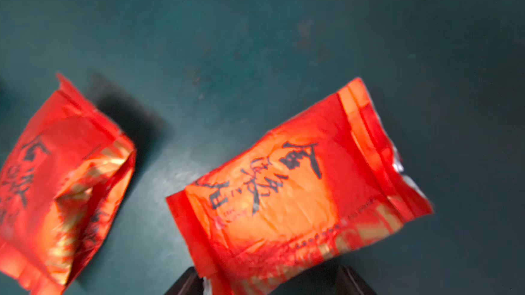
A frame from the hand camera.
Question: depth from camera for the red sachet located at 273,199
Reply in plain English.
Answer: 3.1 in.

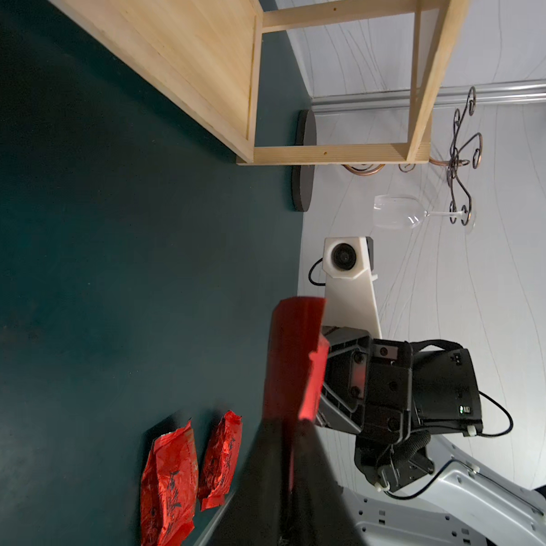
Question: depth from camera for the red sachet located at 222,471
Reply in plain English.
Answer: 2.8 in.

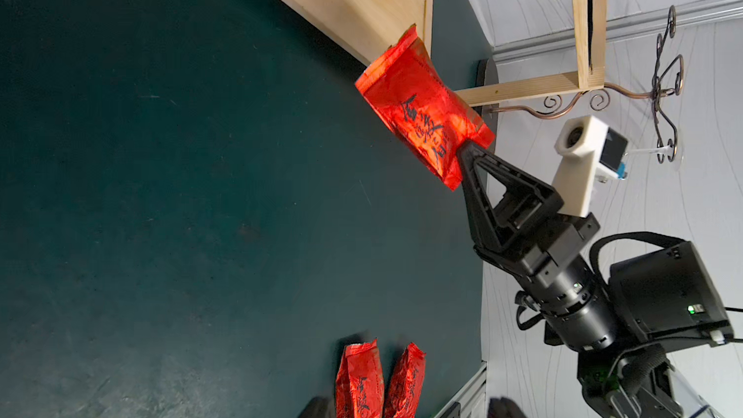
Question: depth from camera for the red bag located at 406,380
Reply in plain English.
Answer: 16.1 in.

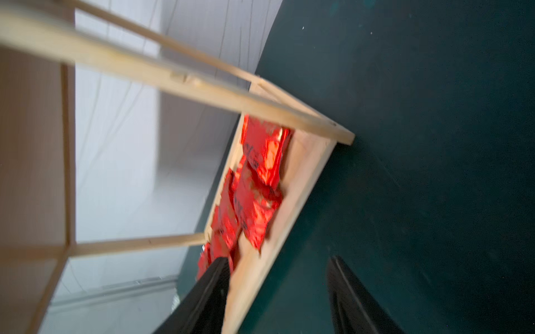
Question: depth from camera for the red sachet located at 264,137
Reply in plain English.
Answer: 7.0 in.

